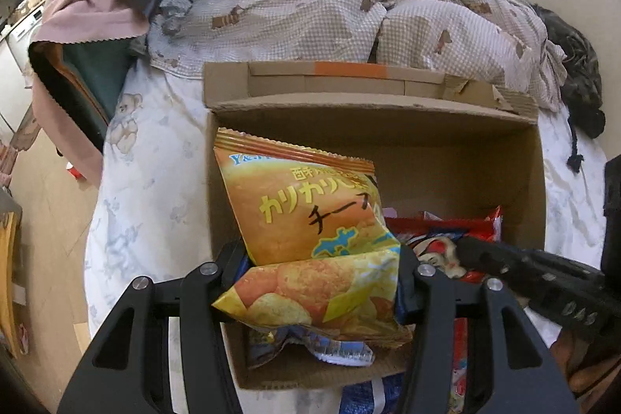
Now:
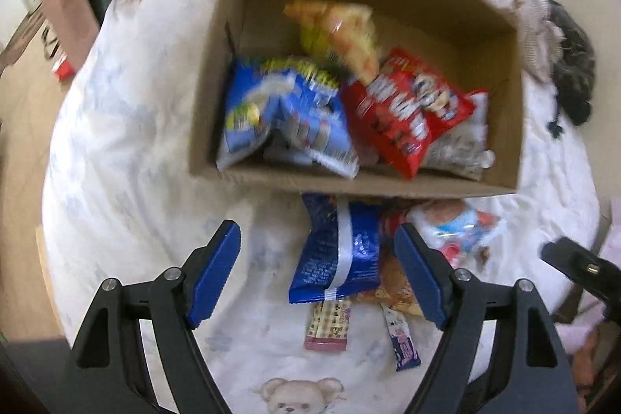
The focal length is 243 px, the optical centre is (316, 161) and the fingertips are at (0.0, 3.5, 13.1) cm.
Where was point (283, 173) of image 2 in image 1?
[315, 370]
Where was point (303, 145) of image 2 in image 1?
[320, 353]
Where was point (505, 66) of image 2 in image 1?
[523, 170]
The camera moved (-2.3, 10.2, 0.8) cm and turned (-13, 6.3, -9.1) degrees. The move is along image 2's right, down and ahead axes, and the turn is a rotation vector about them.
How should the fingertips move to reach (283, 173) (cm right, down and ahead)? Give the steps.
In image 1: (315, 370)
Lens distortion: too large to triangulate
Estimated depth ≈ 14.4 cm
Right of the camera = (x - centre x) * depth / focal length = (283 - 316) * 14.4 / 243 = -2.0 cm
Down from the camera = (y - centre y) * depth / focal length = (173 - 161) * 14.4 / 243 = 0.7 cm
From the fingertips = (right, down, depth) - fingertips = (-2.0, 0.7, 14.4) - (0.0, 3.5, 13.1) = (-2.0, -2.8, 1.3) cm
Would closing now pinch that exact spot? no
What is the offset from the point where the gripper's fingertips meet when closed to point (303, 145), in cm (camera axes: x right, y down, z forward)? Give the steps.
In image 1: (320, 353)
Lens distortion: too large to triangulate
Estimated depth ≈ 14.5 cm
Right of the camera = (x - centre x) * depth / focal length = (303 - 316) * 14.5 / 243 = -0.8 cm
Down from the camera = (y - centre y) * depth / focal length = (145 - 161) * 14.5 / 243 = -1.0 cm
From the fingertips = (right, down, depth) - fingertips = (-0.8, -1.0, 14.5) - (0.0, 3.5, 13.1) = (-0.8, -4.5, 1.4) cm
Would closing now pinch that exact spot? no
